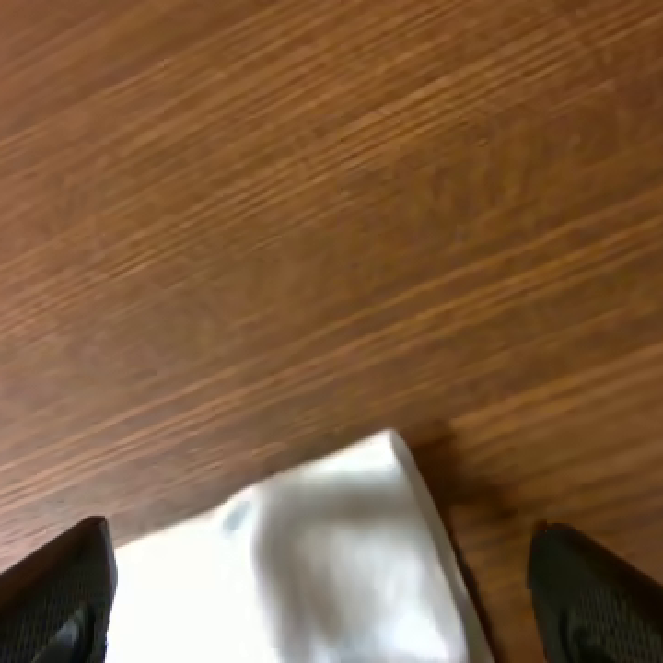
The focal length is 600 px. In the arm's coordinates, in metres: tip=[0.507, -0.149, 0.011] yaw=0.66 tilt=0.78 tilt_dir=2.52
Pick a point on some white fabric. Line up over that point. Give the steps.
White fabric: pixel (306, 577)
Spot straight below the gripper: (361, 545)
Offset right in the picture ≈ -0.011 m
Offset up in the picture ≈ -0.006 m
Picture right, in the arm's axes = (cos(yaw), sin(yaw)) = (cos(0.66), sin(0.66)) = (0.790, 0.613)
Picture up, in the arm's axes = (-sin(yaw), cos(yaw)) = (-0.613, 0.790)
Move = offset right × picture right + offset up × picture up = -0.011 × (0.790, 0.613) + (-0.006) × (-0.613, 0.790) = (-0.005, -0.011) m
Goal = tip + move = (0.507, -0.149) + (-0.005, -0.011) = (0.502, -0.160) m
Distance to move = √((-0.005)² + (-0.011)²) = 0.012 m
Lined up before moving (within 0.02 m)? 0.012 < 0.02, so yes
